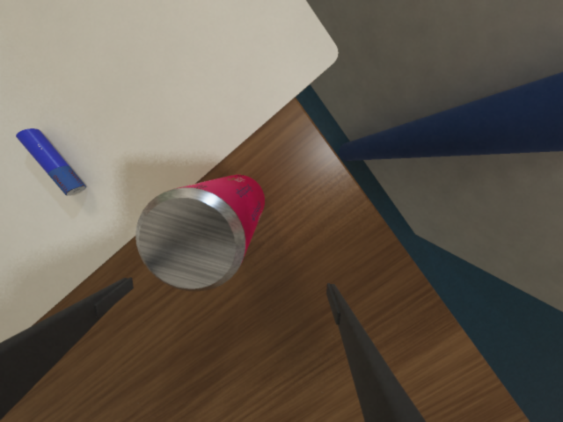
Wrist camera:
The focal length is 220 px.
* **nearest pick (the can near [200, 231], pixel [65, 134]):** can near [200, 231]
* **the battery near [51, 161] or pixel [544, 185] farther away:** pixel [544, 185]
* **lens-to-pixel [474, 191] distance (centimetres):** 55.5
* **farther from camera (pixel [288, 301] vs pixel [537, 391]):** pixel [537, 391]
